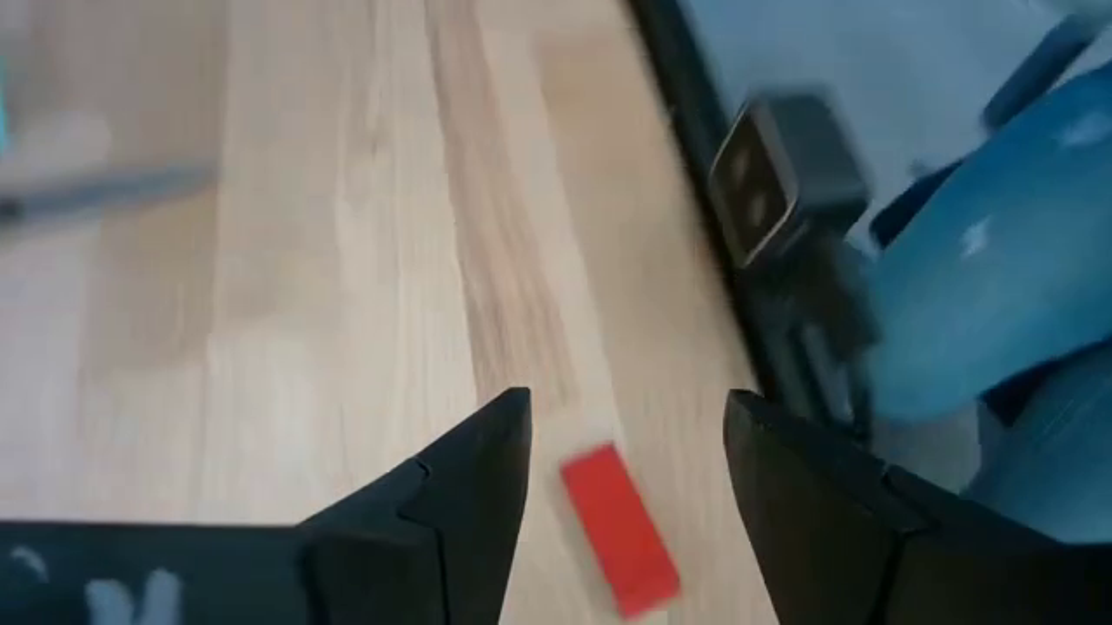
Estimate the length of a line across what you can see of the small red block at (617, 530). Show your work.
Physical size ~ 2.1 cm
Endpoints: (590, 543), (650, 516)
Apparent size = sqrt((650 - 590)**2 + (543 - 516)**2) = 66 px
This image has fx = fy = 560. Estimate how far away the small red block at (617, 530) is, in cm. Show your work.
Depth = focal length * physical size / apparent size = 560 * 2.1 / 66 = 17.8 cm
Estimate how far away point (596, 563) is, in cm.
17.5
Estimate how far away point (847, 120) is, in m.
0.25
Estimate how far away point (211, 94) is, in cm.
25.2
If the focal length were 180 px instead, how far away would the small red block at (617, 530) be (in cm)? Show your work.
Depth = focal length * physical size / apparent size = 180 * 2.1 / 66 = 5.7 cm
